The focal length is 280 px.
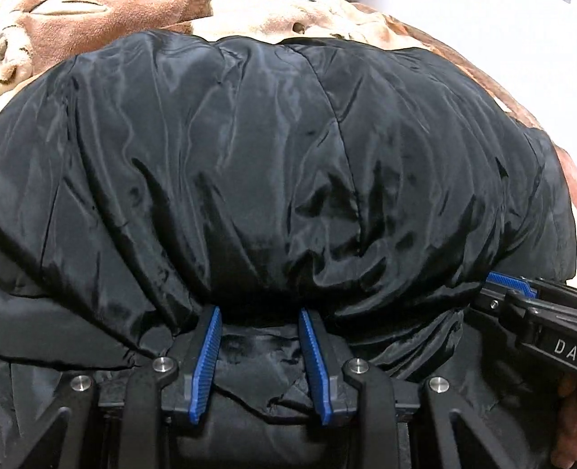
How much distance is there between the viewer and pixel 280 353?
91 mm

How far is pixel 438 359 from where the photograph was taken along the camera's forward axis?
98mm

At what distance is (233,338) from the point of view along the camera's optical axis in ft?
0.313

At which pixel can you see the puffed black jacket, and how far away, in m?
[263,166], 0.092 m

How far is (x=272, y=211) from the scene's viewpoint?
9.0 cm

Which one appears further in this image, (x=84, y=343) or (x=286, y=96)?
(x=286, y=96)

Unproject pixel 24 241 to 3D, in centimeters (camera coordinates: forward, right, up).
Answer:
(6.1, -8.8, -0.2)

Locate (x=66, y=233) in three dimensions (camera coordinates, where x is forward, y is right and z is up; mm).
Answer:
(73, -76, 1)

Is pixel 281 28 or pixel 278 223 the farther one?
pixel 281 28

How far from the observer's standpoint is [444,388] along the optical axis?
6.0 cm

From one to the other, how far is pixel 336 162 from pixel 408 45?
0.637 m

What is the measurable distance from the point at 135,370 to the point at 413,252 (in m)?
0.097

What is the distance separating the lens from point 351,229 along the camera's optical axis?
0.308 feet

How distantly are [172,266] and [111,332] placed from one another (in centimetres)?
3.3

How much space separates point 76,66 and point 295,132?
109mm

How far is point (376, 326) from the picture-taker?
0.102m

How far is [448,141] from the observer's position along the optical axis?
105 mm
